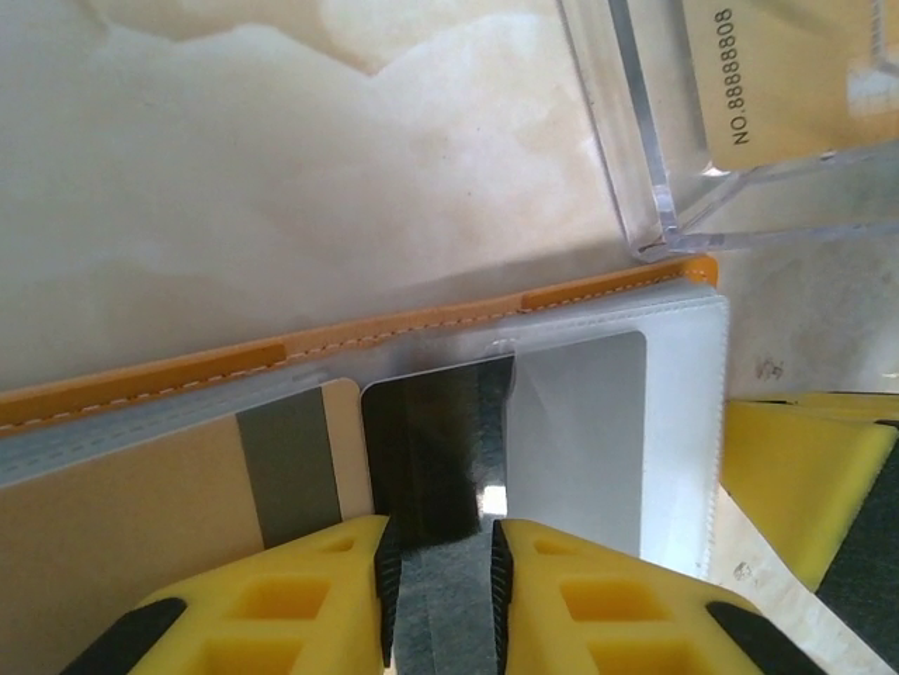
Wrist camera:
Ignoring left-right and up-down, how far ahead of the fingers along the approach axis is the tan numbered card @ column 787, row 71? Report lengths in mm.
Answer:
41 mm
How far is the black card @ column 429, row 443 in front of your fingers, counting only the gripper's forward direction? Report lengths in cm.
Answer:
0.6 cm
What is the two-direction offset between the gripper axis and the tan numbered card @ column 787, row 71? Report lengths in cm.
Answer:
6.1 cm to the right; 7.3 cm up
